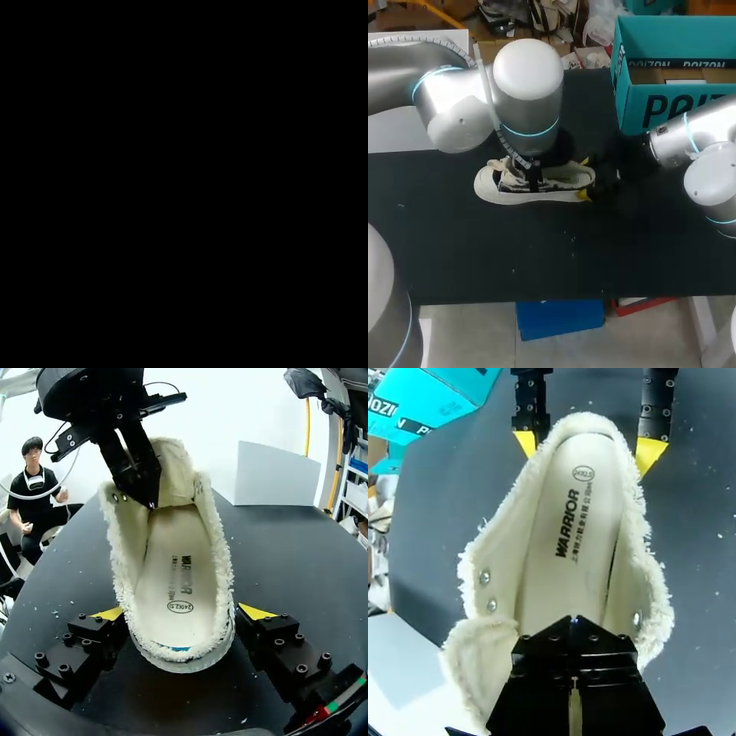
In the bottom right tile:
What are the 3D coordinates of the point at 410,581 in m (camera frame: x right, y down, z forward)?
(-0.242, 0.051, 0.277)

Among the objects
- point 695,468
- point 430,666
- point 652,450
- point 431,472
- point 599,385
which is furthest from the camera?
point 431,472

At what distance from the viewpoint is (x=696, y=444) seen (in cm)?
12.6

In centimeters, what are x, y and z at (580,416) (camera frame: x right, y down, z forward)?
(1.7, -9.4, 11.5)

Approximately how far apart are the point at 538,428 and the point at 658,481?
0.347 ft

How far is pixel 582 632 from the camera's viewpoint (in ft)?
0.29

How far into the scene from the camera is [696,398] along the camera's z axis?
118mm

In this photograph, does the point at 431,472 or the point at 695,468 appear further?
the point at 431,472

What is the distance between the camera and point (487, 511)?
20.6 centimetres

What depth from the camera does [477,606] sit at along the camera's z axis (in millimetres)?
95

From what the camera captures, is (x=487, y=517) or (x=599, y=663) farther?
(x=487, y=517)

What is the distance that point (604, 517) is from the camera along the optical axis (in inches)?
5.29

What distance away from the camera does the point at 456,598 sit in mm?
229

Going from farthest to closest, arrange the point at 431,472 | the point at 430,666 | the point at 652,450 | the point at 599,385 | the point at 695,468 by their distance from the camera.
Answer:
the point at 431,472 → the point at 430,666 → the point at 599,385 → the point at 695,468 → the point at 652,450

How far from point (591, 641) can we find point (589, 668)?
0.049 ft

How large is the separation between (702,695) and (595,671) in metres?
0.18

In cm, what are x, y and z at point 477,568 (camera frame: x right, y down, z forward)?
(-3.7, 0.8, 9.5)

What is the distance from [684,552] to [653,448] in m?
0.09

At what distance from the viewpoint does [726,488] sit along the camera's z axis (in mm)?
119

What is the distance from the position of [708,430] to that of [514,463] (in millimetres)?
199

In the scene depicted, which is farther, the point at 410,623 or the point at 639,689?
the point at 410,623

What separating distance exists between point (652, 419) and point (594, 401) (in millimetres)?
102

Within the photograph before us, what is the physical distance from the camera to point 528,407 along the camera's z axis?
12.1cm
